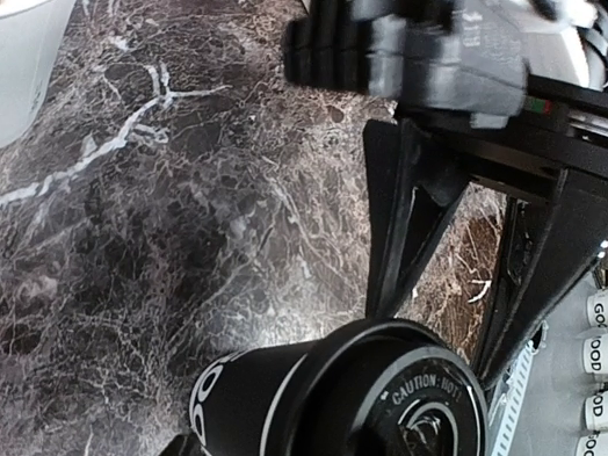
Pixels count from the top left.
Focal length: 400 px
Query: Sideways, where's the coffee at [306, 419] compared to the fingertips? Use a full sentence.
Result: I need to move sideways to line up with the coffee at [306, 419], and the move is 0.3 centimetres right.
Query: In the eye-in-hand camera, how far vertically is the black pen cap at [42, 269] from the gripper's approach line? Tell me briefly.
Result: I don't see a black pen cap.
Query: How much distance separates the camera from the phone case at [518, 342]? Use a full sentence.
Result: This image doesn't seem to have a phone case in it.
